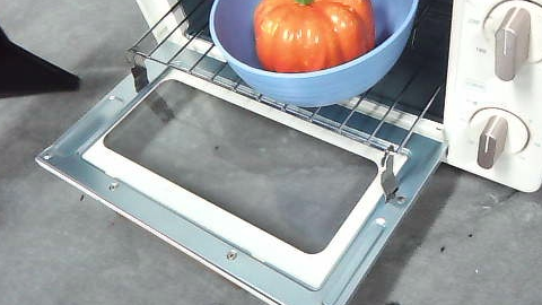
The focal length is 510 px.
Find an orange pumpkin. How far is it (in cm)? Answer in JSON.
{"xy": [313, 17], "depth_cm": 31.3}
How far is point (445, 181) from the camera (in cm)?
39.7
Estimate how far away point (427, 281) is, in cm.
35.3
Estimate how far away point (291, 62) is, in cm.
32.2
